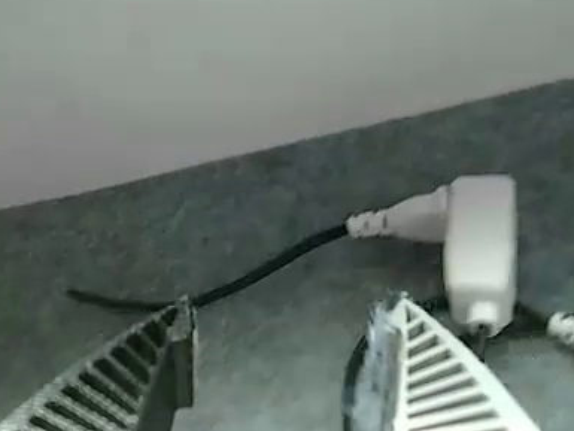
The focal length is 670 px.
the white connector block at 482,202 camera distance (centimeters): 23
